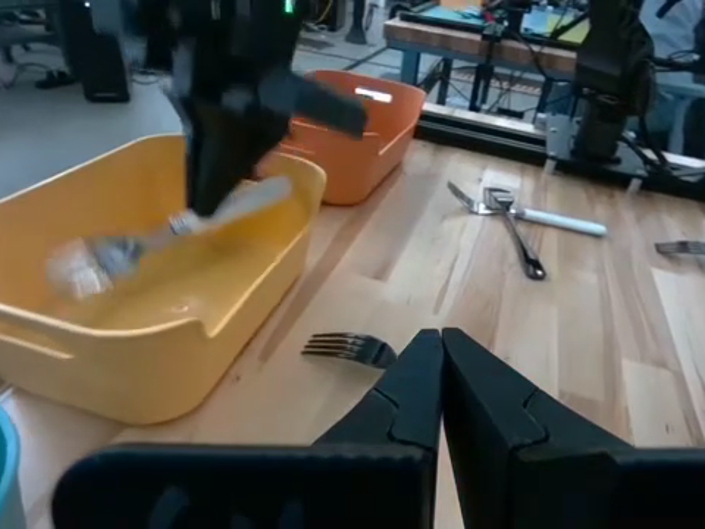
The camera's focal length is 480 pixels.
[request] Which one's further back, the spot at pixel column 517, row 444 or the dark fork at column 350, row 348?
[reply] the dark fork at column 350, row 348
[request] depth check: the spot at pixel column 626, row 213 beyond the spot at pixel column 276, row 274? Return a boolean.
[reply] true
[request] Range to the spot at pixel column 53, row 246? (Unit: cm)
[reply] 30.0 centimetres
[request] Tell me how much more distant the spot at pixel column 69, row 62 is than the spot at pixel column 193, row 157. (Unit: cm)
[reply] 268.0 centimetres
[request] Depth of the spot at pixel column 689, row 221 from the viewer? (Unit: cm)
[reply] 51.2 centimetres
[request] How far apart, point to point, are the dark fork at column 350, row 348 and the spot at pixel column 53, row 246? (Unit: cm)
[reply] 18.8 centimetres
